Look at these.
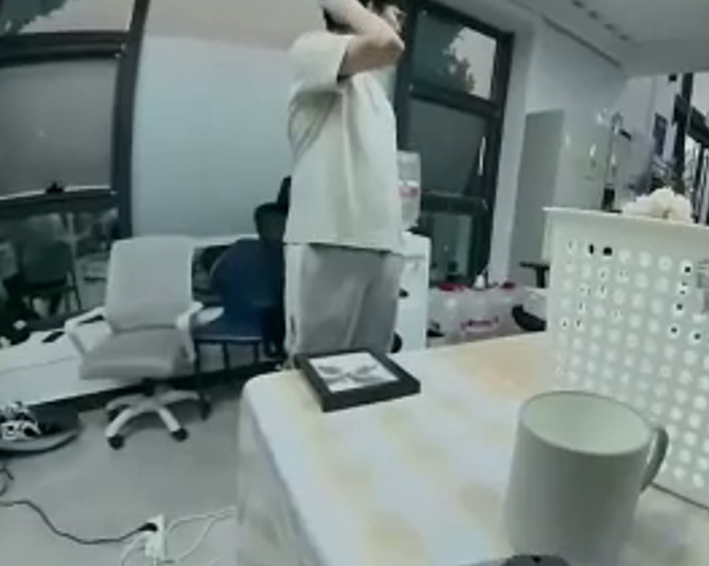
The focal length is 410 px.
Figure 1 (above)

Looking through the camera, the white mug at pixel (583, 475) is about 0.17 m away.
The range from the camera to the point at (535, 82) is 2.93 m.
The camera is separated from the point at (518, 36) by 3.01 m.
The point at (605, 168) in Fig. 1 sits 2.82 m from the camera.
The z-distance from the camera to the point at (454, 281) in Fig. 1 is 3.27 m.
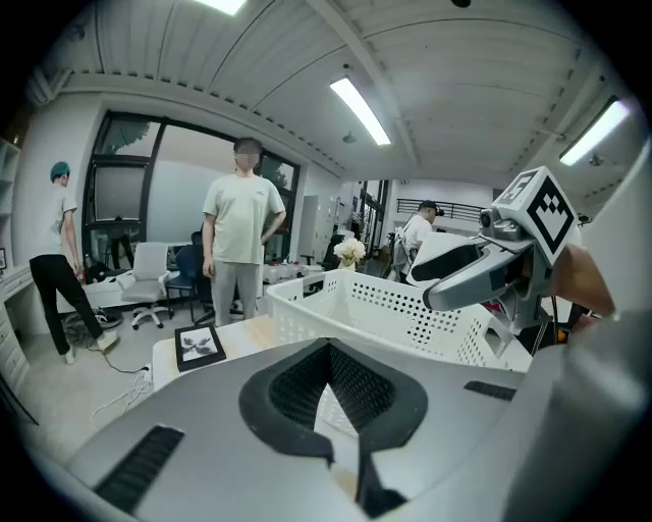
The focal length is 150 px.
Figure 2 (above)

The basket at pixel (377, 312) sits 0.37 m from the camera.
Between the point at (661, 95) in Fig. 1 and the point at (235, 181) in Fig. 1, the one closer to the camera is the point at (235, 181) in Fig. 1.
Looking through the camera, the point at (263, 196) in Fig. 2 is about 1.04 m away.
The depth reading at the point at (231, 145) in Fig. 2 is 1.97 m.
